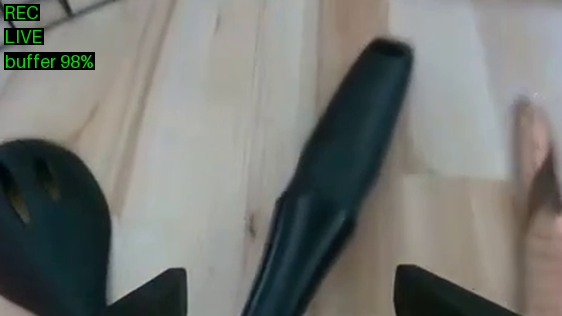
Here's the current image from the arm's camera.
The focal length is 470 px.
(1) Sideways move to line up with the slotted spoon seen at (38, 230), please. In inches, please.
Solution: That's 3.5 in left.
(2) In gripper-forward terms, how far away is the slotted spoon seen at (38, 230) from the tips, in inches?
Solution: Roughly 2.4 in.
